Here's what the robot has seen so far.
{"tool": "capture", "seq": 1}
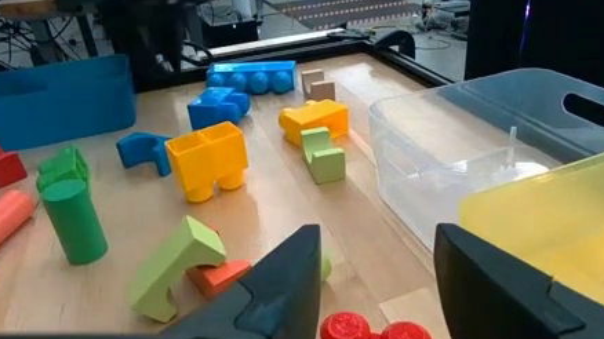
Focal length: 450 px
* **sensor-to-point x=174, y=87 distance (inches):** 27.8
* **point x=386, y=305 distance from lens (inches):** 11.1
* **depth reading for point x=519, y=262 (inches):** 3.2
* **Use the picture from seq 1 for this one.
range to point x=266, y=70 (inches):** 24.8
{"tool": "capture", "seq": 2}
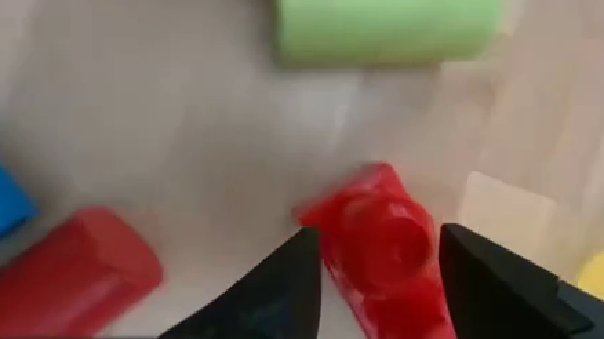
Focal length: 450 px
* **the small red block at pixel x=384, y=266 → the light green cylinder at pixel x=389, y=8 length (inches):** 2.7
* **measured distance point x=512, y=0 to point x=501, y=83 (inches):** 1.1
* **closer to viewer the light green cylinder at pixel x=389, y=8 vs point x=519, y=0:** light green cylinder at pixel x=389, y=8
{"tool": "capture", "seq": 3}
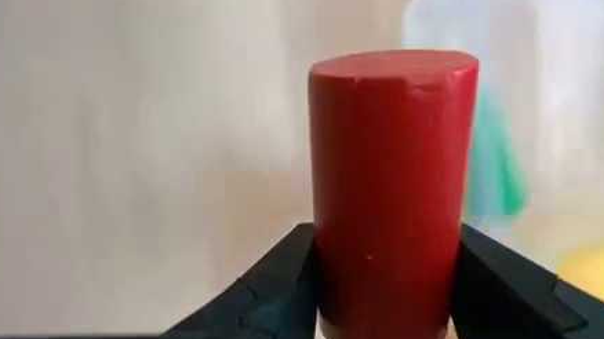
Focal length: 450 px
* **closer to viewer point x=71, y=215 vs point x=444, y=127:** point x=444, y=127
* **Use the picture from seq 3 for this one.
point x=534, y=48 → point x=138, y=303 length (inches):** 9.4
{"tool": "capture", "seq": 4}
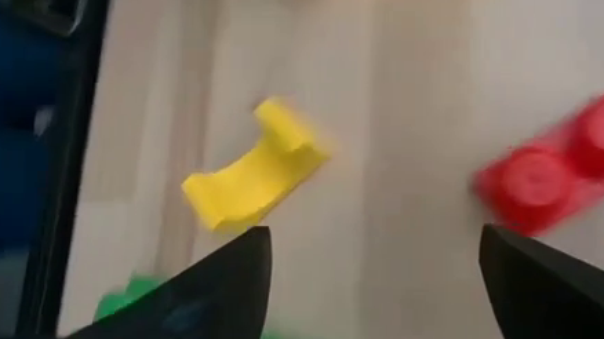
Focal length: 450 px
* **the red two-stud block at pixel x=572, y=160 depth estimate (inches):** 5.8
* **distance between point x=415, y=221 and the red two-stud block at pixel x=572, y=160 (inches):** 2.7
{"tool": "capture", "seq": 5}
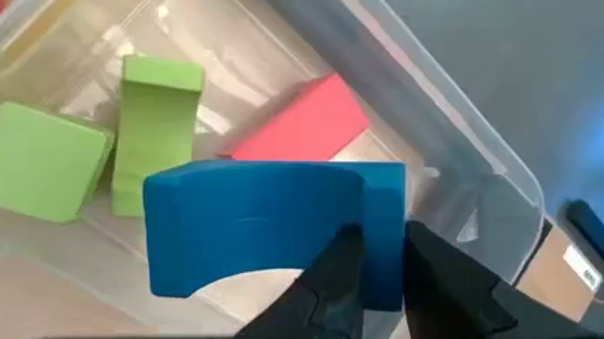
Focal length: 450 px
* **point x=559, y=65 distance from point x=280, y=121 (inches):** 60.4
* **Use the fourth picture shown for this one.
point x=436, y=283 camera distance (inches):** 7.3
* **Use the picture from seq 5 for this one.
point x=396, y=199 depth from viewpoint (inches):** 3.7
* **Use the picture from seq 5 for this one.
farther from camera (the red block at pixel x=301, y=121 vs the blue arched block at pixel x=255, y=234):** red block
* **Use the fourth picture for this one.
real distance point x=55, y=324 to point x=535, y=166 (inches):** 10.9
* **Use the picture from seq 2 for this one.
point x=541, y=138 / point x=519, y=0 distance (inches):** 1.9
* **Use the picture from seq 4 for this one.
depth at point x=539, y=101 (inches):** 7.2
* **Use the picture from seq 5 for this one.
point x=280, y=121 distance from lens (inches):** 7.4
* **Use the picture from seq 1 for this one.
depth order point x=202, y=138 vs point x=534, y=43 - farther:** point x=534, y=43
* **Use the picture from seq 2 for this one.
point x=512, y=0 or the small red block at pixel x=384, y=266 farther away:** point x=512, y=0
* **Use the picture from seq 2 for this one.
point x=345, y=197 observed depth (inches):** 5.4
